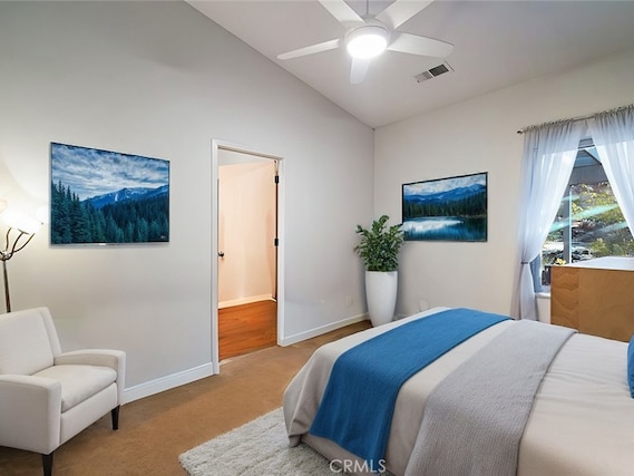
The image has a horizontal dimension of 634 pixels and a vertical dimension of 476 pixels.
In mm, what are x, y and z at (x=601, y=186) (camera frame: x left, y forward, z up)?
(-2735, 3160, 495)

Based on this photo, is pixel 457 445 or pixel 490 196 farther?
pixel 490 196

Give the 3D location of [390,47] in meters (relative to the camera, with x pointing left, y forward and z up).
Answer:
(-0.50, 2.18, 1.31)

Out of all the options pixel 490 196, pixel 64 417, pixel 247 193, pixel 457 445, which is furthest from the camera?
pixel 247 193

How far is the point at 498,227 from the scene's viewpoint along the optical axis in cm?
367

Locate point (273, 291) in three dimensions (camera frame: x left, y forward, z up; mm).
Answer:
(820, 5806, -993)

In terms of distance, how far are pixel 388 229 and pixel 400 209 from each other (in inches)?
13.3

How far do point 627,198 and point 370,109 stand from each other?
110 inches

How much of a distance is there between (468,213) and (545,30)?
186 cm

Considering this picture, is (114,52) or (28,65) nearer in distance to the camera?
(28,65)

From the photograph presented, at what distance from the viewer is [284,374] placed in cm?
296

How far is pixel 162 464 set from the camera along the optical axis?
5.79ft

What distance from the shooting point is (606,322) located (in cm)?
207

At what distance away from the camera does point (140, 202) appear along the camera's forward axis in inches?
99.0

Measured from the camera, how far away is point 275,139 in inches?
139

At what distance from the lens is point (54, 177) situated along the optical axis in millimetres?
2107

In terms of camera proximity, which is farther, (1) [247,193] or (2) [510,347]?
(1) [247,193]

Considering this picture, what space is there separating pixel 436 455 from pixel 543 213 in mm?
3009

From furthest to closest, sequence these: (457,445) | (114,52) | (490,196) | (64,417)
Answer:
(490,196)
(114,52)
(64,417)
(457,445)

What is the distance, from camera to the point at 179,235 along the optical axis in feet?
9.05

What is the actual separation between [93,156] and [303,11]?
6.90 feet

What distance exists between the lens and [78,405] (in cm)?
173

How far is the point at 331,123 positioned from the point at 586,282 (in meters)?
3.18
